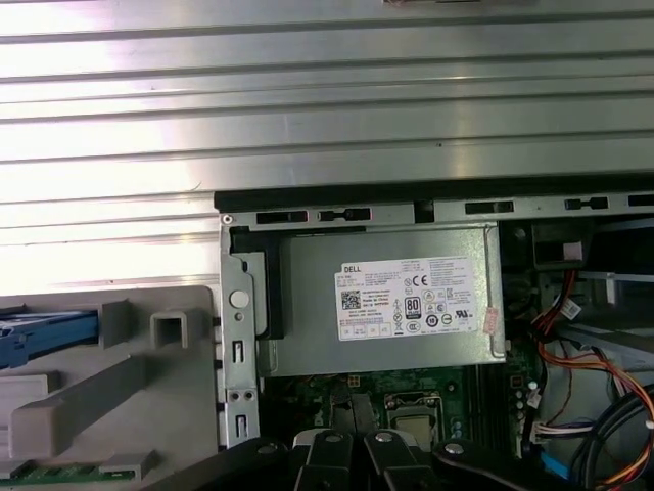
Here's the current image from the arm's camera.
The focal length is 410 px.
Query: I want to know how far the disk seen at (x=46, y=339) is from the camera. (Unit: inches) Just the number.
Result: 10.7
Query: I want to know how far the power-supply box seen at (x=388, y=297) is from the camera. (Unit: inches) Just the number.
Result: 8.8
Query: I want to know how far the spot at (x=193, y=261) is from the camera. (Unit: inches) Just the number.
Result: 15.0
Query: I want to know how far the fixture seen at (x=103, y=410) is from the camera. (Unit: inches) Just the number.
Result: 11.6
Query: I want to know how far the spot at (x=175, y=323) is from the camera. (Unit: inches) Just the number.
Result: 14.0
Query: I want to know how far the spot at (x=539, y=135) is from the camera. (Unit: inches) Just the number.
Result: 15.4
